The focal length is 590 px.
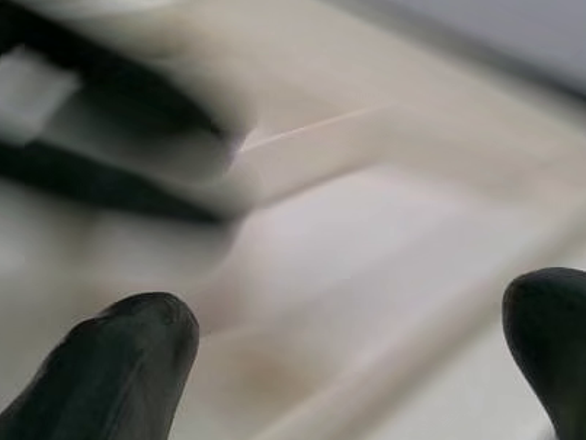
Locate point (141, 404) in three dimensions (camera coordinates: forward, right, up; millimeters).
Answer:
(72, -19, -23)

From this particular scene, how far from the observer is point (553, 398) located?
8.5 cm

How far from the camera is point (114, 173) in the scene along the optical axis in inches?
5.34

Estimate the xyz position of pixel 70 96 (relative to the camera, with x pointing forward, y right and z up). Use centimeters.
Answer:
(14.1, -5.3, 2.9)

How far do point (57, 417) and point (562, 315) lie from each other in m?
0.068

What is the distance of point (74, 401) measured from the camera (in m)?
0.062

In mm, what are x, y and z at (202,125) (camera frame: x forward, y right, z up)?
(159, -24, 25)

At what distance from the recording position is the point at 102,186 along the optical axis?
0.438 ft

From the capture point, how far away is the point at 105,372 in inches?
2.63

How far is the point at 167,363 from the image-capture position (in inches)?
3.39

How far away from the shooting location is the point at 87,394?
63 millimetres

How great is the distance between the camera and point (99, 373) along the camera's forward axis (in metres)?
0.066

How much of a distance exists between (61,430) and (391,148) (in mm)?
280

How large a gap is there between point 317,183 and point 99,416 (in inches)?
8.85

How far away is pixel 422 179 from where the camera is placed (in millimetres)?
305
